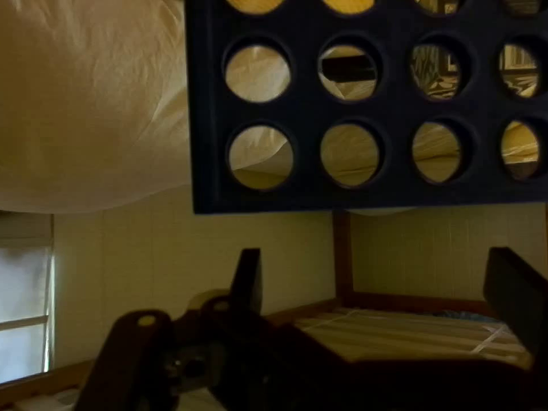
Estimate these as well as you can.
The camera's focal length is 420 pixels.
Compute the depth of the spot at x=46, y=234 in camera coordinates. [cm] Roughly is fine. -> About 119cm.
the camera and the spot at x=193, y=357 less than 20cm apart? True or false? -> True.
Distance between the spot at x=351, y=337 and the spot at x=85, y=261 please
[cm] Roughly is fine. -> About 101cm.
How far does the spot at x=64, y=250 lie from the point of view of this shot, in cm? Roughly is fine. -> About 122cm.
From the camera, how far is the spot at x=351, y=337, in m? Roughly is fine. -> About 1.65m.
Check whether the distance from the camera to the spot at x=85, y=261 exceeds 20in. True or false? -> True.
